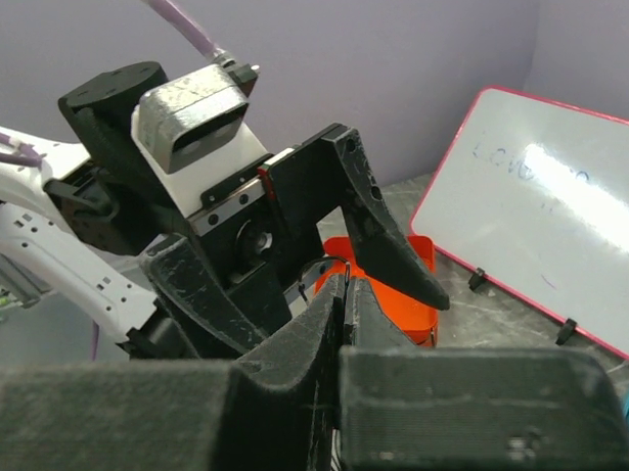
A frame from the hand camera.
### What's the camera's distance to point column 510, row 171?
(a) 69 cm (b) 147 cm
a

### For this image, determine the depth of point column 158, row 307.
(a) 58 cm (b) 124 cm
a

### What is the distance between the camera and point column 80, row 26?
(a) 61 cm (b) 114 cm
a

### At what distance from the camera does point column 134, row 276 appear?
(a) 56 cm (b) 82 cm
b

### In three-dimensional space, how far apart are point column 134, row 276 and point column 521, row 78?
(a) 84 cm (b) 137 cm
a

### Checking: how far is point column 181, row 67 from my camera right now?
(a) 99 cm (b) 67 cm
b

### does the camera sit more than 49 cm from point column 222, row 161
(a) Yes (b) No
b

